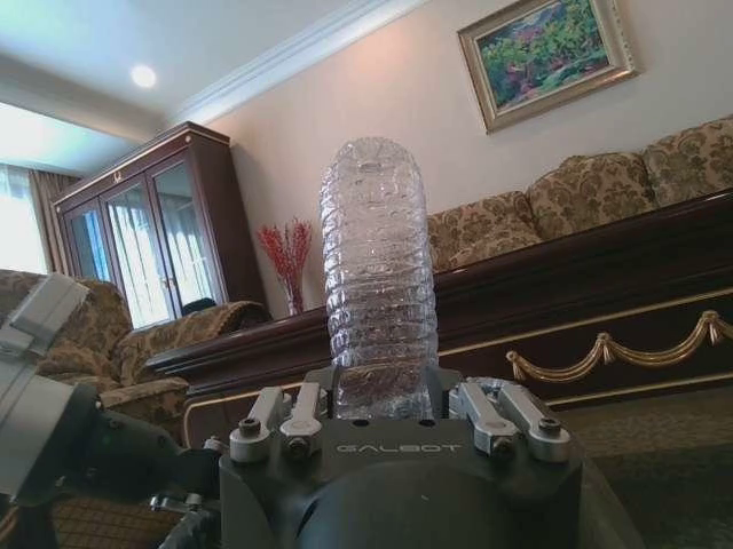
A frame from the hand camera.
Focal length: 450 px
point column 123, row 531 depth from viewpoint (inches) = 44
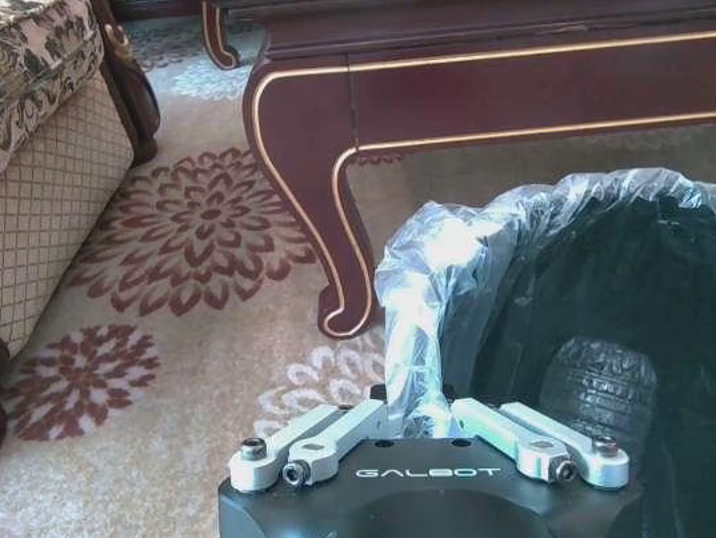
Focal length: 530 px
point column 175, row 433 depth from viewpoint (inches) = 28
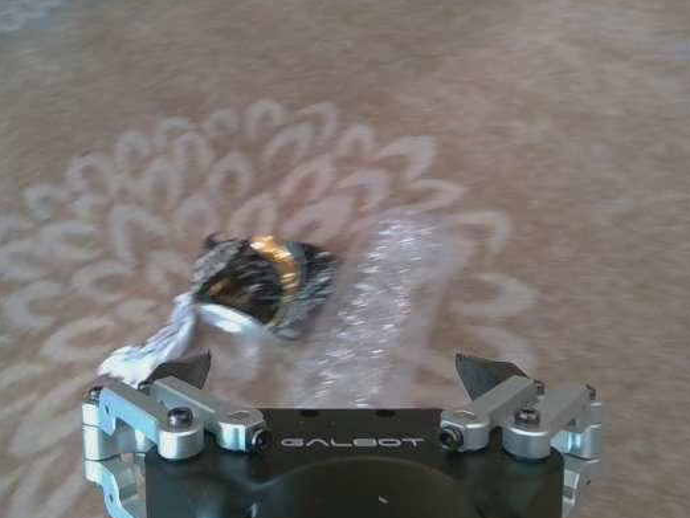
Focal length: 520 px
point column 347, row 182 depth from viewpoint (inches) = 17
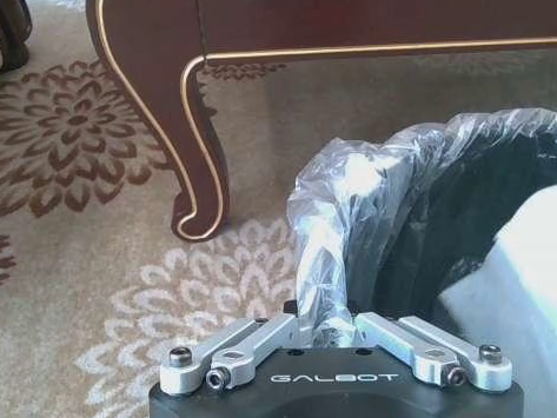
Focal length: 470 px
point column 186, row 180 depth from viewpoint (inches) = 27
